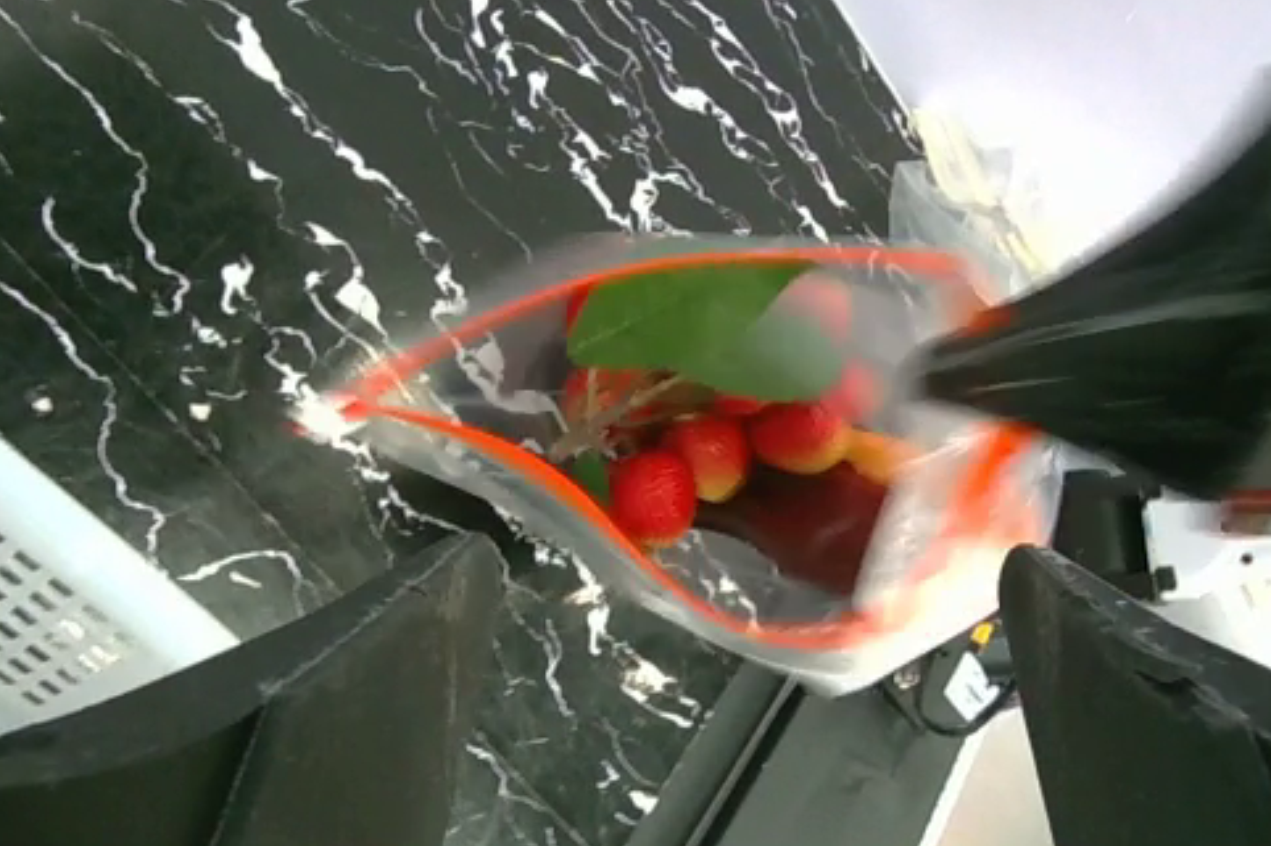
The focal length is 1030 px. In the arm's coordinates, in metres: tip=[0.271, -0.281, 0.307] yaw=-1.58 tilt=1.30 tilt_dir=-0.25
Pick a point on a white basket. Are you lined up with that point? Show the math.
White basket: at (46, 618)
Spot straight below the gripper: (197, 690)
Gap right in the picture ≈ -0.057 m
Gap up in the picture ≈ 0.010 m
Picture right, in the arm's axes = (cos(yaw), sin(yaw)) = (cos(-1.58), sin(-1.58)) = (-0.009, -1.000)
Picture up, in the arm's axes = (-sin(yaw), cos(yaw)) = (1.000, -0.009)
Move = gap right × picture right + gap up × picture up = -0.057 × (-0.009, -1.000) + 0.010 × (1.000, -0.009) = (0.011, 0.057) m
Target = tip + move = (0.271, -0.281) + (0.011, 0.057) = (0.282, -0.224) m
Distance to move = √(0.011² + 0.057²) = 0.058 m
Lined up (within 0.02 m)? 0.058 ≥ 0.02, so no
